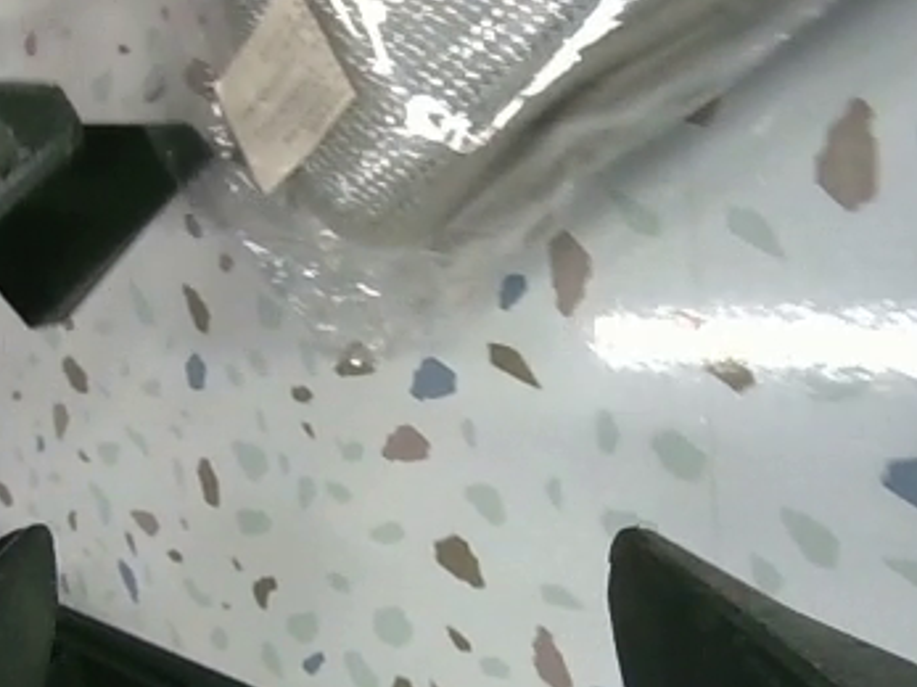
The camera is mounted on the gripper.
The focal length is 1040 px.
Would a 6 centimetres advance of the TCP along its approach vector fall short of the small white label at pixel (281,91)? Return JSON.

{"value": true}

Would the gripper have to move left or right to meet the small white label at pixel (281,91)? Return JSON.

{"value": "left"}

